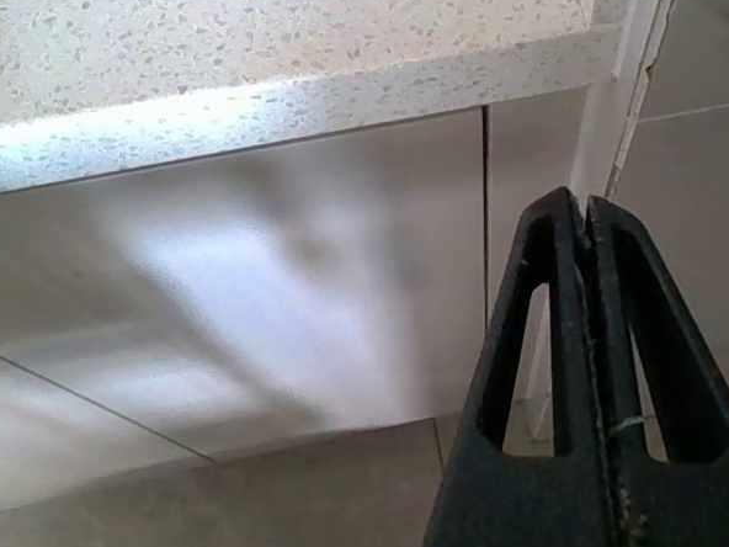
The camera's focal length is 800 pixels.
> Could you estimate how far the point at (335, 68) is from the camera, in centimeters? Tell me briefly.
In camera coordinates, the point at (335, 68) has a depth of 31.6 centimeters.
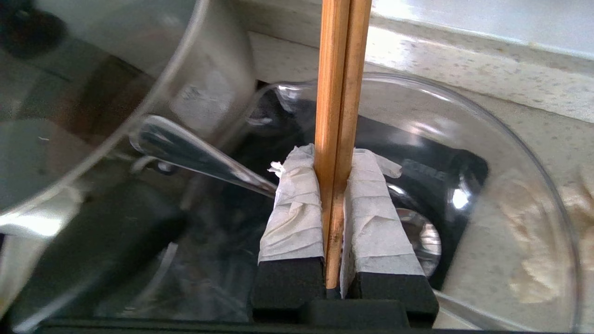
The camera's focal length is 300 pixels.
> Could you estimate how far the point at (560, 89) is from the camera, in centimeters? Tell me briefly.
In camera coordinates, the point at (560, 89) has a depth of 21.3 centimeters.
